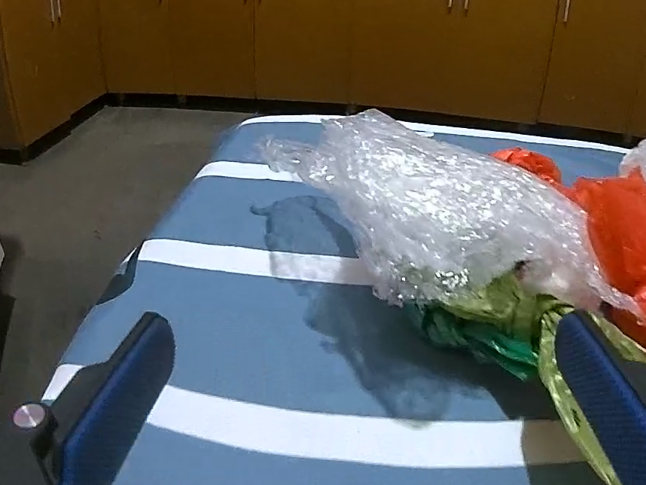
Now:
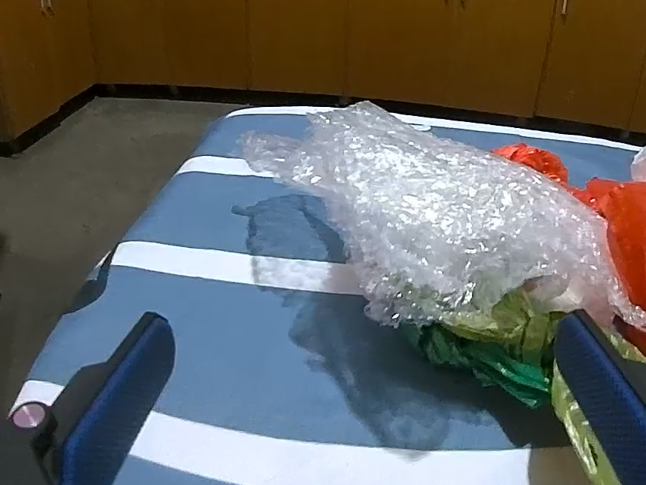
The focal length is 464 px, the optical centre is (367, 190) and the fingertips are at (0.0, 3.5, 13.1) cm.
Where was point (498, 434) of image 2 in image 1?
[494, 407]
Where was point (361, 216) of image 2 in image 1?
[369, 208]
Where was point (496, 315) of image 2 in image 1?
[490, 298]
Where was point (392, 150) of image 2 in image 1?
[397, 152]
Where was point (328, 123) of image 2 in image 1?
[340, 128]
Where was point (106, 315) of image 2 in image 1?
[130, 309]
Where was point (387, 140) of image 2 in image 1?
[392, 144]
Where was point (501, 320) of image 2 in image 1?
[494, 302]
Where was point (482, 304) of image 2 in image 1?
[477, 287]
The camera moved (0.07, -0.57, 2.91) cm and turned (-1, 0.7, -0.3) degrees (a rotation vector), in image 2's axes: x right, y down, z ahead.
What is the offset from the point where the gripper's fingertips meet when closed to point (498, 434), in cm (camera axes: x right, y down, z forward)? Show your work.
Match in image 1: (494, 407)
Lens distortion: too large to triangulate
Estimated depth ≈ 19.6 cm
Right of the camera ≈ 6.4 cm
Down from the camera ≈ 11.8 cm
From the fingertips = (right, down, depth) - fingertips = (6.4, 11.8, 19.6) - (0.0, 3.5, 13.1) = (6.4, 8.3, 6.5) cm
Is that point where the fingertips would close? no
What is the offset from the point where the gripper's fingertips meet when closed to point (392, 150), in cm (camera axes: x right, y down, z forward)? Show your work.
Match in image 1: (397, 152)
Lens distortion: small
With the camera's turn undone = (397, 152) rotated by (1, -0.7, 0.3) degrees = (392, 144)
Parallax in y = 144 - 150 = -6 px, too small to triangulate
Estimated depth ≈ 22.5 cm
Right of the camera = (x - centre x) · depth / focal length = (392 - 367) · 22.5 / 464 = 1.2 cm
Down from the camera = (y - centre y) · depth / focal length = (150 - 190) · 22.5 / 464 = -1.9 cm
From the fingertips = (right, down, depth) - fingertips = (1.2, -1.9, 22.5) - (0.0, 3.5, 13.1) = (1.2, -5.4, 9.4) cm
Is that point where the fingertips would close? no
